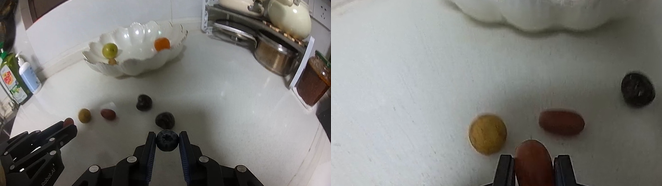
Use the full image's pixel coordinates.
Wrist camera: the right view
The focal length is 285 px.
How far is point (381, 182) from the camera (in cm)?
17.5
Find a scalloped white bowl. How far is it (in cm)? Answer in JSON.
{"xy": [537, 8], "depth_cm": 21.5}
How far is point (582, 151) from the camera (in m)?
0.20
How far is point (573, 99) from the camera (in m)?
0.23
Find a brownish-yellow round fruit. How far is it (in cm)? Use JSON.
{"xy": [487, 134], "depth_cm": 18.2}
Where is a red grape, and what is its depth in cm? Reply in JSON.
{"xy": [534, 172], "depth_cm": 11.4}
